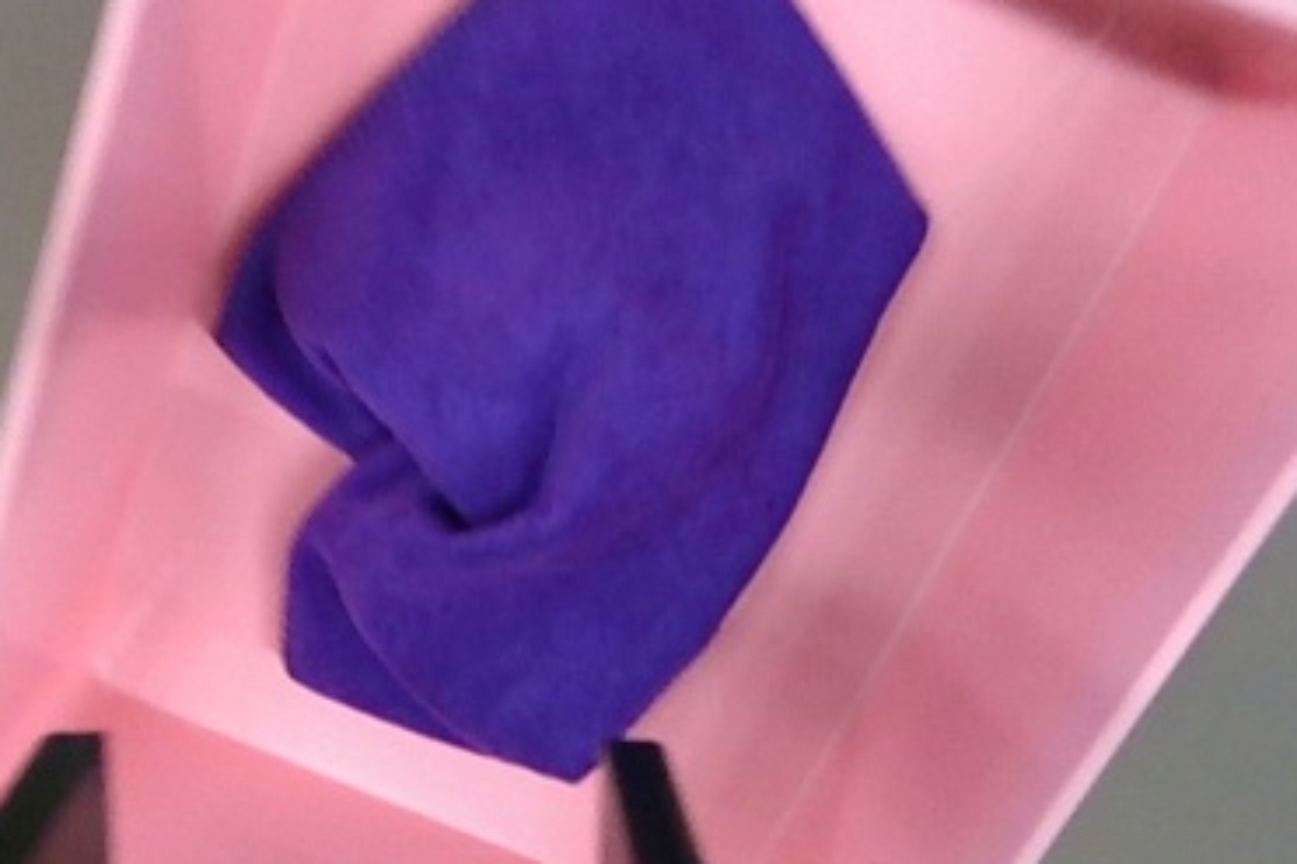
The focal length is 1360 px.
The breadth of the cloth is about two hundred twenty millimetres.
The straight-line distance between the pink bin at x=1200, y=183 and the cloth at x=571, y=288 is one hundred fifty-one millimetres.
